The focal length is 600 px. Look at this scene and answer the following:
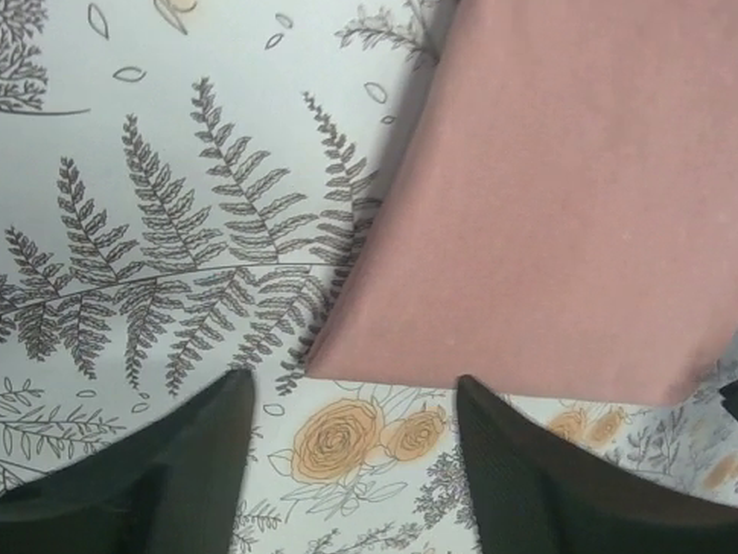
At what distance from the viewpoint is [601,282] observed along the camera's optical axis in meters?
0.253

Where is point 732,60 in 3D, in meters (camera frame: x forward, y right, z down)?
(0.235, 0.139, -0.083)

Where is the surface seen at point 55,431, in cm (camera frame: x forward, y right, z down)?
(16.5, -9.0, 4.4)

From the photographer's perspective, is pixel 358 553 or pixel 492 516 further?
pixel 358 553

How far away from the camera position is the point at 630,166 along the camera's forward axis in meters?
0.230

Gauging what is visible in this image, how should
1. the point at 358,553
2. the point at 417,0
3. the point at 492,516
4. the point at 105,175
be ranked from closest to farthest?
1. the point at 492,516
2. the point at 105,175
3. the point at 417,0
4. the point at 358,553

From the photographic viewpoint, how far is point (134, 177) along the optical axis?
148mm

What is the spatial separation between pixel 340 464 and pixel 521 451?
0.507 ft

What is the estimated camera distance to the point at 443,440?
0.867 ft

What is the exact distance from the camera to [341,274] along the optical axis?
195mm

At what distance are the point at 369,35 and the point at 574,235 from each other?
11.3 centimetres

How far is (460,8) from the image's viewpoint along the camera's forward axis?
16.9cm

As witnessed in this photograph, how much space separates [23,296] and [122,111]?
0.052 meters

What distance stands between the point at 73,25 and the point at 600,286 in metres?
0.212

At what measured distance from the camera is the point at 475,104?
18.1 cm

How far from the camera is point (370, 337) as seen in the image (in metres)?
0.201

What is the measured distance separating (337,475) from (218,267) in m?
0.111

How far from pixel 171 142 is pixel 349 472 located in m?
0.151

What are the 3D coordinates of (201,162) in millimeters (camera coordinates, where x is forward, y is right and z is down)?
(155, -43, -30)

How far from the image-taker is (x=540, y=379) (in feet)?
0.863

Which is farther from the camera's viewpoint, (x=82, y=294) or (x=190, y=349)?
(x=190, y=349)

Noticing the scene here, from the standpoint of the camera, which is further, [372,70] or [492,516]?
[372,70]

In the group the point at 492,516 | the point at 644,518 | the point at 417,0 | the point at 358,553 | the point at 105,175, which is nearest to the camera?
the point at 644,518
